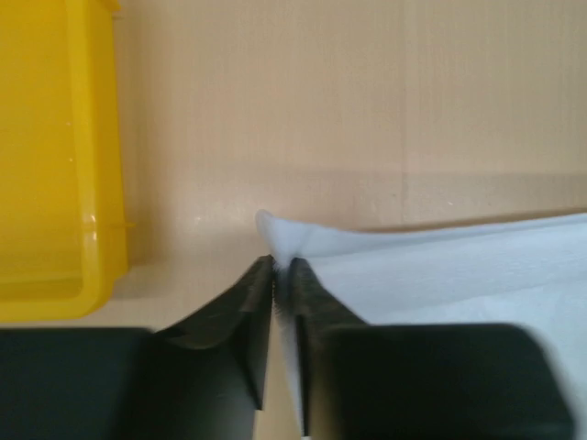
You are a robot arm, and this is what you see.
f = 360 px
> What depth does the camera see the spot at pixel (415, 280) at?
24.4 cm.
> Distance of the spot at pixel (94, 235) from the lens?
19.9 cm.
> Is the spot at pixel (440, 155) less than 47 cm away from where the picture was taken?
Yes.
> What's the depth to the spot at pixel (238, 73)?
25.8 cm.
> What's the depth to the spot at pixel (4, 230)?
25.6 cm.
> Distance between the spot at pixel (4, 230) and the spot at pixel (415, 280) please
29.4 cm.
